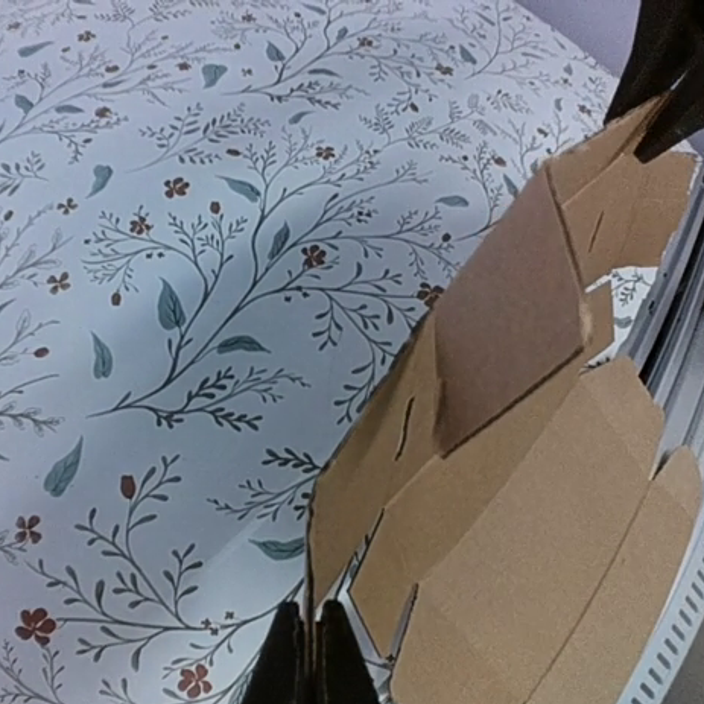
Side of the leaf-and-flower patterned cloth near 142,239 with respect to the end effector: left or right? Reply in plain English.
The leaf-and-flower patterned cloth near 142,239 lies to the gripper's left.
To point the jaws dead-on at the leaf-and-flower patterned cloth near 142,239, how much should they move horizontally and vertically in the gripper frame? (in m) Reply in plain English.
Aligning the claw with the leaf-and-flower patterned cloth near 142,239 in the gripper's frame takes 0.097 meters to the left and 0.030 meters up.
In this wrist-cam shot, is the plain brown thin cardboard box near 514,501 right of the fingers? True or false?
True.
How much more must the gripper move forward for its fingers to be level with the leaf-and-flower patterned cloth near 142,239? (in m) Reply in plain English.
For the fingertips to be even with the leaf-and-flower patterned cloth near 142,239, the arm must advance 0.223 meters.
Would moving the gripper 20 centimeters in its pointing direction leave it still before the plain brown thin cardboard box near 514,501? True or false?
False.
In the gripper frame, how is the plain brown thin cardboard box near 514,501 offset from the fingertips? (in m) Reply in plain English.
Measured from the fingertips in the gripper's frame, the plain brown thin cardboard box near 514,501 lies 0.107 meters to the right, 0.087 meters down and 0.134 meters forward.
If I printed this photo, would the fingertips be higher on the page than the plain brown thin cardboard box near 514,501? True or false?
False.
